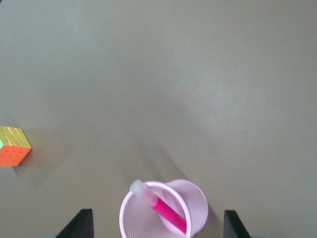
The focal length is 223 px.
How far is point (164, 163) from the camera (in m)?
0.348
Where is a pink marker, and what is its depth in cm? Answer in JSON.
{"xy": [170, 211], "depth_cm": 27.6}
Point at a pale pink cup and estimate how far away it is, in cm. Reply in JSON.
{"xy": [197, 202], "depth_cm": 29.9}
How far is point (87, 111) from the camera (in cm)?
41.8
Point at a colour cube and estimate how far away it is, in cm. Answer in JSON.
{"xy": [7, 146], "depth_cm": 42.5}
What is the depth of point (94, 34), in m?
0.432
